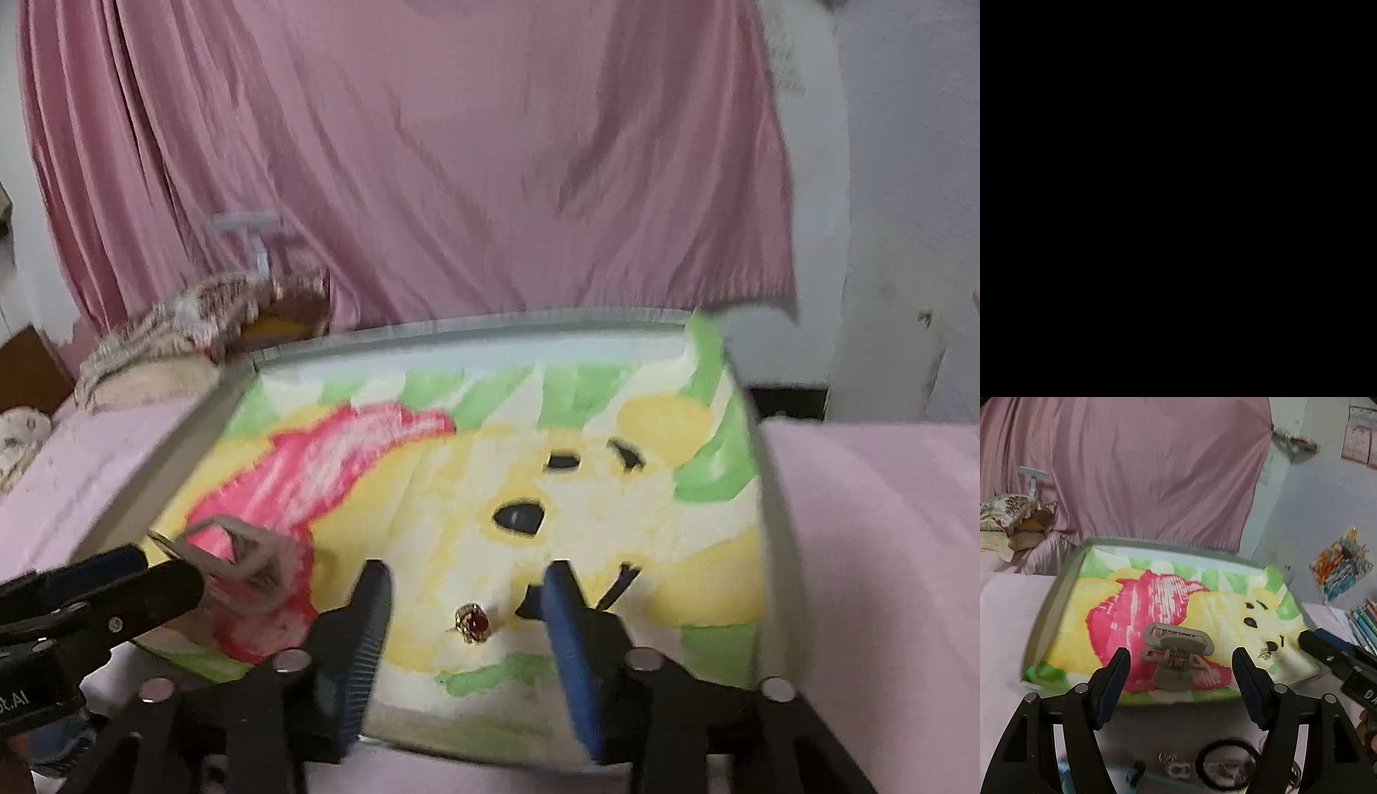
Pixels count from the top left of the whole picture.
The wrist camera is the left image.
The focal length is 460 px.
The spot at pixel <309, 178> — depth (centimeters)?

108.6 cm

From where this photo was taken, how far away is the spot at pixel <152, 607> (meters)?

0.113 m

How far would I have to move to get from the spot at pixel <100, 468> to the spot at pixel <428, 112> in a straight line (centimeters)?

102.5 cm

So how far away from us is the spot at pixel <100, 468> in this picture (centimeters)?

33.8 cm

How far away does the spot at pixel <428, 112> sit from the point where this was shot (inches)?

38.4 in

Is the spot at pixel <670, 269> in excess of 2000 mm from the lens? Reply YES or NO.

NO

